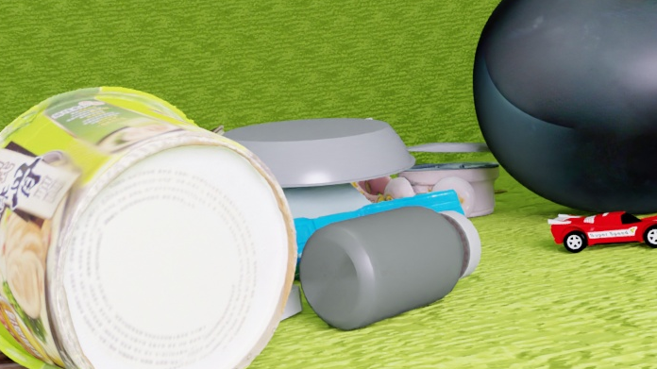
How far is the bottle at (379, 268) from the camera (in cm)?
49.9
